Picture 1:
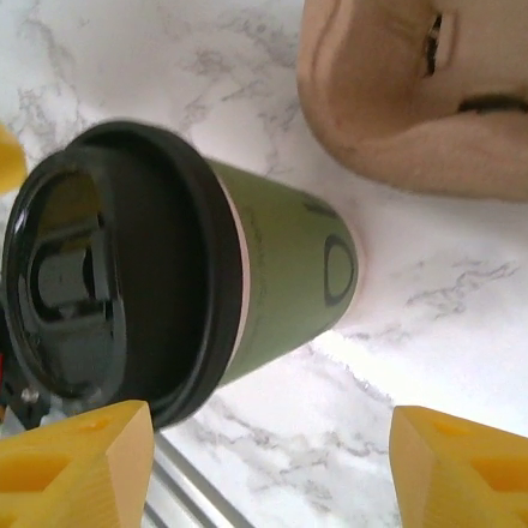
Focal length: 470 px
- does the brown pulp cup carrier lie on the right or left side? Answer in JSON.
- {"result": "right"}
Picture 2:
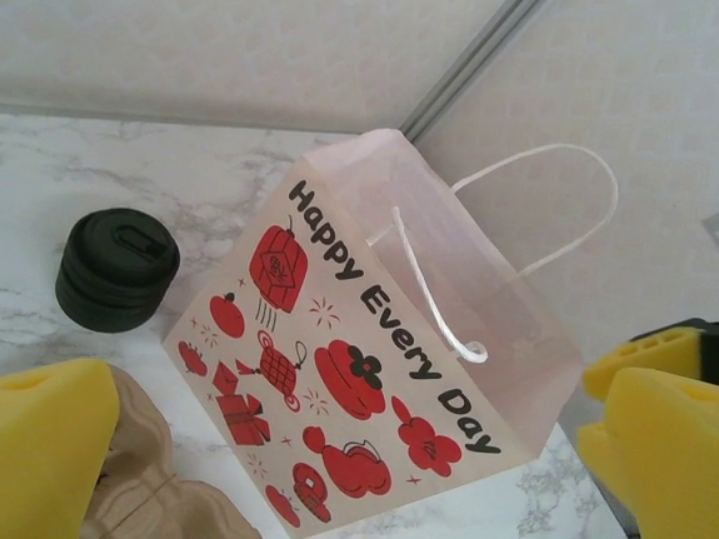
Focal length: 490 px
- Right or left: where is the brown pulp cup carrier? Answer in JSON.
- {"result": "left"}
